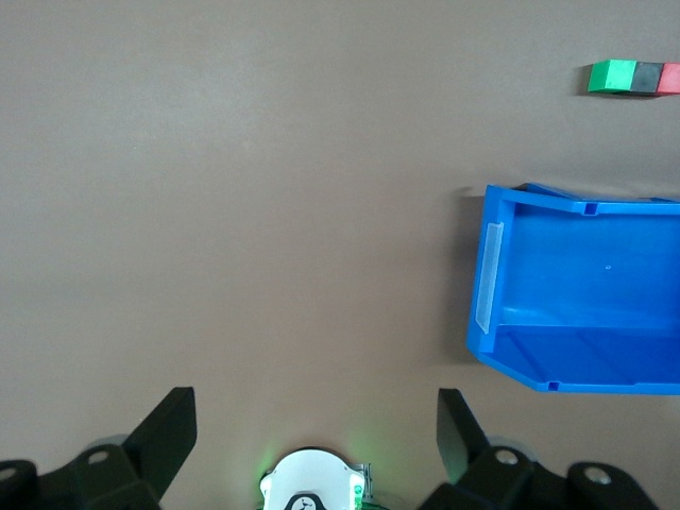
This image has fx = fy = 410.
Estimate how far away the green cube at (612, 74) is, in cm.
48.9
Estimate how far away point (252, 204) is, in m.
0.60
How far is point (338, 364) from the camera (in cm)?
67.4
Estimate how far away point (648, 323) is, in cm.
63.8
